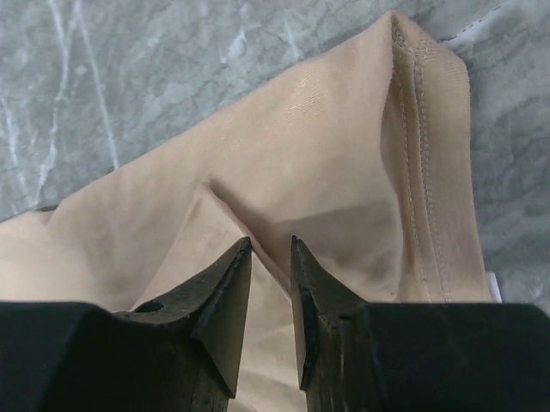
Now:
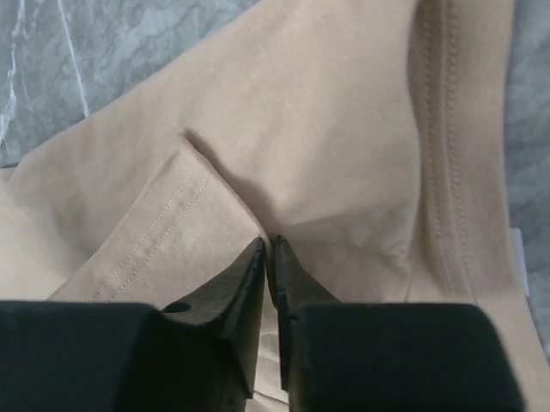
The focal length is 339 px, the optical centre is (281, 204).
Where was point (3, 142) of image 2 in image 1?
[42, 187]
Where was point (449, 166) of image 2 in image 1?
[429, 217]
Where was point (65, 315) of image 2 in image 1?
on the gripper
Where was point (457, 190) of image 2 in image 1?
[437, 238]
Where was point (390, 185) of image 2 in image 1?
[377, 236]
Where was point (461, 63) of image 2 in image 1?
[433, 133]
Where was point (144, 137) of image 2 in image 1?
[166, 189]
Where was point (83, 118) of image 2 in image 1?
[113, 169]
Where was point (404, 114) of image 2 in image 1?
[384, 179]
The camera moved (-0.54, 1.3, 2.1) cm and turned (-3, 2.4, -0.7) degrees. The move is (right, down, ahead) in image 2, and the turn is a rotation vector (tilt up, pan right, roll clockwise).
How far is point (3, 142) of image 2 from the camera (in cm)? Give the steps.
Match in image 1: (42, 187)
Lens distortion: small
Corrected for the turn = (42, 187) rotated by (3, -2.4, 0.7) degrees = (19, 165)
Shift in y = 165 − 142 = 23 px
Pixels from centre = 165 − 204 = -39 px
Depth = (focal length × move down − pixels from centre × move ahead) ÷ shift = (339 × 1.3 − (-39) × 2.1) ÷ 23 = (440.7 − (-81.9)) ÷ 23 = 522.6 ÷ 23 = 22.7 cm
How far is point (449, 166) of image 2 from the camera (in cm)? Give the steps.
Match in image 1: (429, 217)
Lens distortion: small
Corrected for the turn = (429, 217) rotated by (3, -2.4, 0.7) degrees = (412, 201)
Shift in x = 412 − 449 = -37 px
Pixels from centre = 412 − 281 = 131 px
Depth = (focal length × move right − pixels from centre × move ahead) ÷ shift = (339 × (-0.54) − 131 × 2.1) ÷ (-37) = (-183.06 − 275.1) ÷ (-37) = -458.16 ÷ (-37) = 12.4 cm
